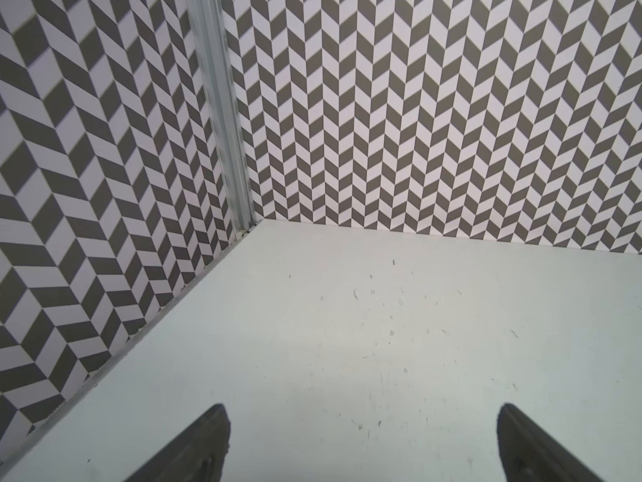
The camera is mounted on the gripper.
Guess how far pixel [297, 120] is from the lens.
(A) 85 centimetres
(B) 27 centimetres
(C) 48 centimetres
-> (C) 48 centimetres
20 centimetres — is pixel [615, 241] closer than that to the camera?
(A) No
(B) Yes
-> (A) No
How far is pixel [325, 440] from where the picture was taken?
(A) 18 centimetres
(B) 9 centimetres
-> (A) 18 centimetres
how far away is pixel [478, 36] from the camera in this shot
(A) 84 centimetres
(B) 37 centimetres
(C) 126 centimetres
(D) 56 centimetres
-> (B) 37 centimetres
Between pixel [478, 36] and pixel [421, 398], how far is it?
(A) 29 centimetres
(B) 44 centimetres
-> (B) 44 centimetres
